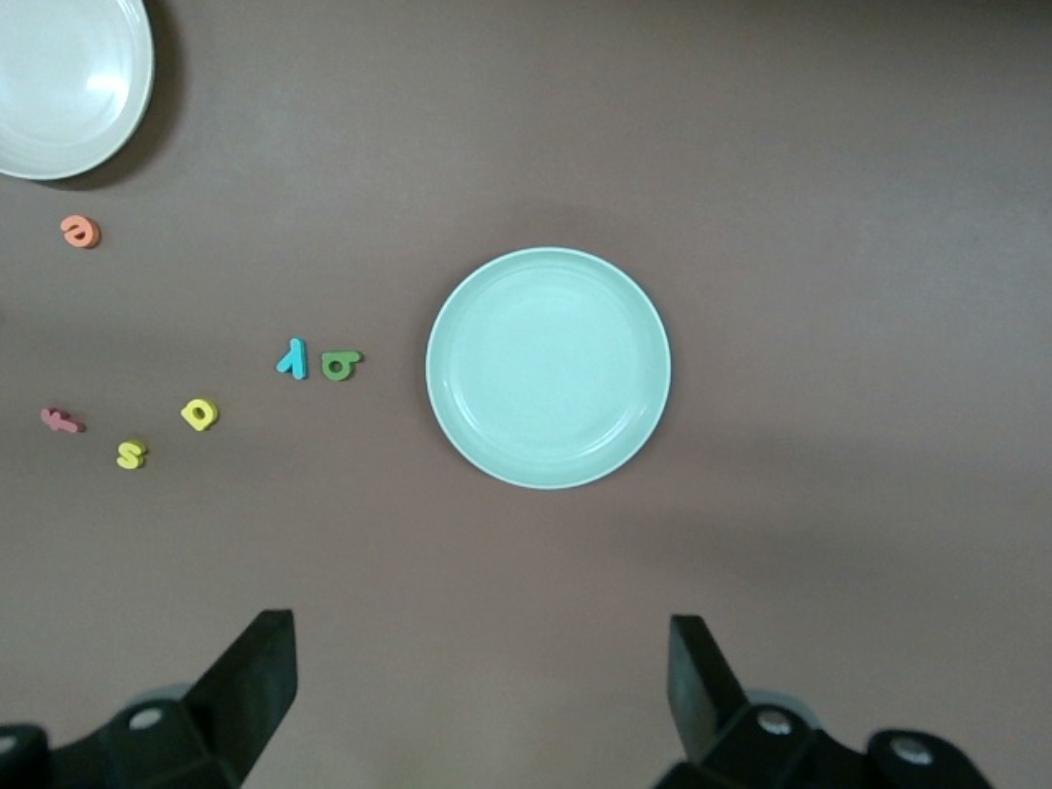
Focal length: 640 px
Input: Horizontally, relative to the cream-white plate at [74, 56], is the blue plate at [549, 362] left or right in the picture?
Output: Right.
Input: Does the blue plate at [549, 362] measure under 100 mm across?
Output: Nope.
Input: In the image, going from the cream-white plate at [74, 56] to the blue plate at [549, 362], is the direction up or down?
Output: Down.
